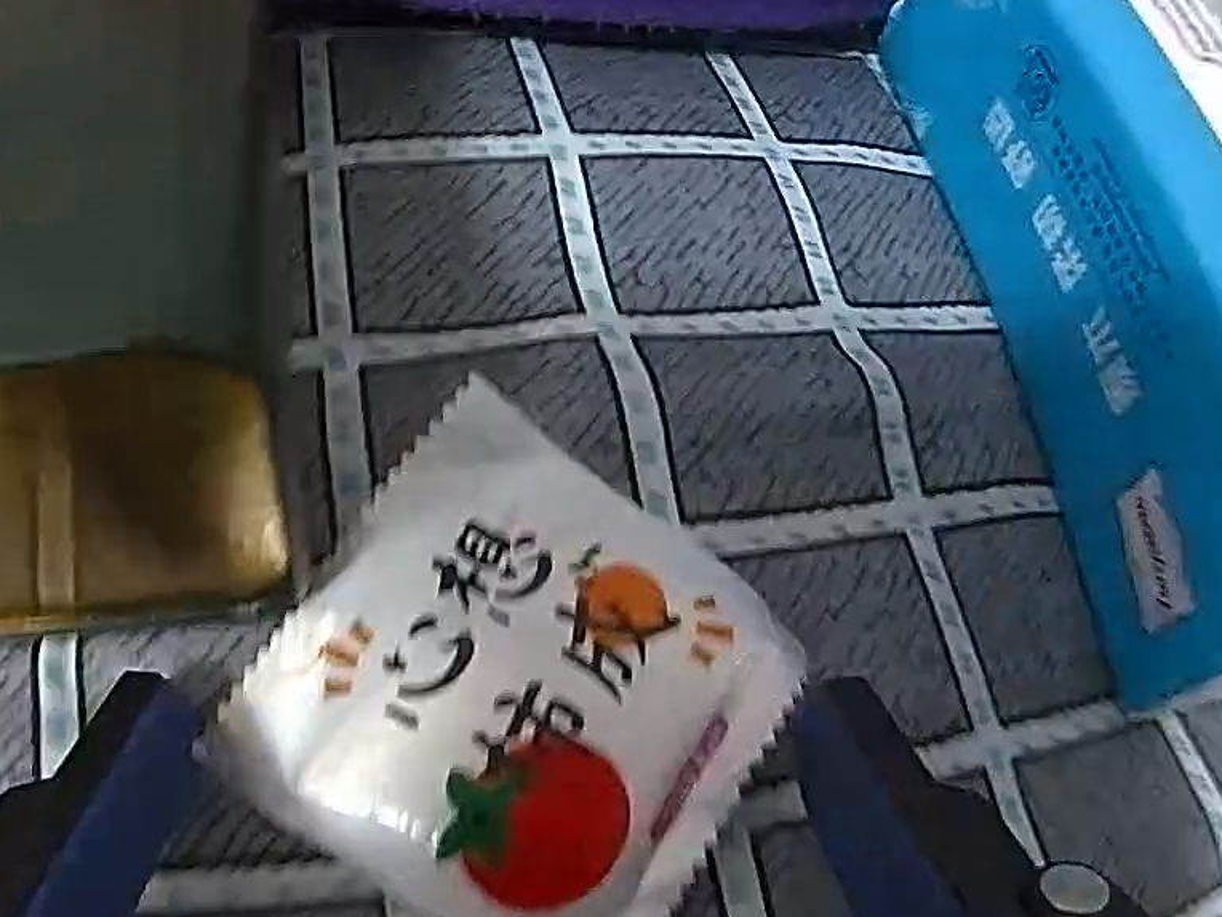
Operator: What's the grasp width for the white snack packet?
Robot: Maybe 0.061 metres.
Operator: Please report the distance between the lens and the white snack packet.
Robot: It's about 0.122 metres away.
